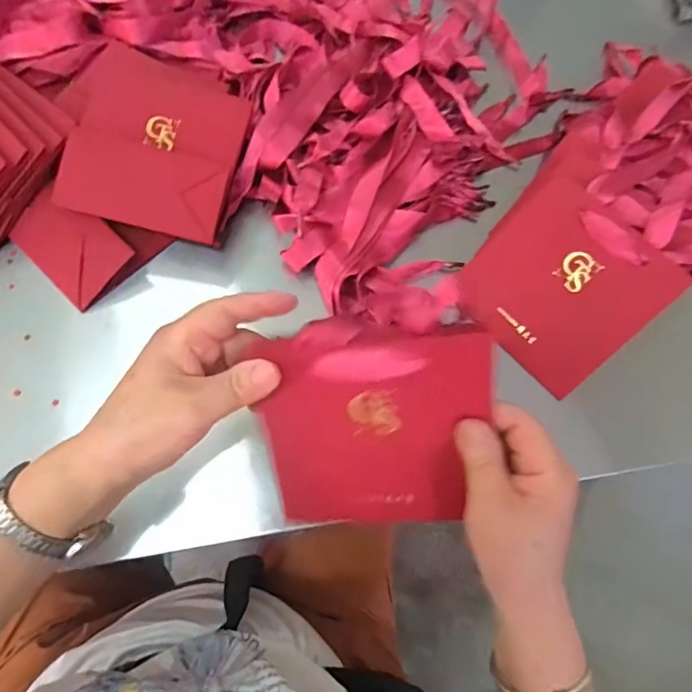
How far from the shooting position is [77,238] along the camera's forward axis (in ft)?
1.371

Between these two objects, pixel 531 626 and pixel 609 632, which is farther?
pixel 609 632

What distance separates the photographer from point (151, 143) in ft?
1.393

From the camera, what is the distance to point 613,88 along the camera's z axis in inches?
20.34

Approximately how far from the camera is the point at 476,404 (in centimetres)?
27.8

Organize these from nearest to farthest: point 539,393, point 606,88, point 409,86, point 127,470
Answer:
point 127,470 → point 409,86 → point 606,88 → point 539,393

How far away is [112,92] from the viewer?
448 mm

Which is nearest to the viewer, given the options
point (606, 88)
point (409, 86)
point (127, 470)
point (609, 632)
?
point (127, 470)

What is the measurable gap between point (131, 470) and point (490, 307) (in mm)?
310

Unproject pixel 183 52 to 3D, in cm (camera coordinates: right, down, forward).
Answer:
(-16.5, -29.7, 48.2)

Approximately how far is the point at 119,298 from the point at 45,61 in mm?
262

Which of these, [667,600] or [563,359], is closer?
[563,359]

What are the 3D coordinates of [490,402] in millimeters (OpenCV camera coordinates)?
(84, 33, 275)

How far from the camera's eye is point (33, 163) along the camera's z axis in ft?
1.376

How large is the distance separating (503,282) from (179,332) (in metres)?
0.283

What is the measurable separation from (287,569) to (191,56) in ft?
1.746

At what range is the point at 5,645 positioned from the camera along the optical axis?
444 mm

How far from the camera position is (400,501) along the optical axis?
316 millimetres

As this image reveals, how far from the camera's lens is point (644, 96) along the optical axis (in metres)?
0.462

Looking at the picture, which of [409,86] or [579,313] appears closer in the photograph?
[579,313]

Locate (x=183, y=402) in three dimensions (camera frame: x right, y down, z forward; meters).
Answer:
(-0.085, 0.030, 0.249)

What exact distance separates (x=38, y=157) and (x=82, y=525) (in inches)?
13.05

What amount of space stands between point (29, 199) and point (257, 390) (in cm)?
33.0
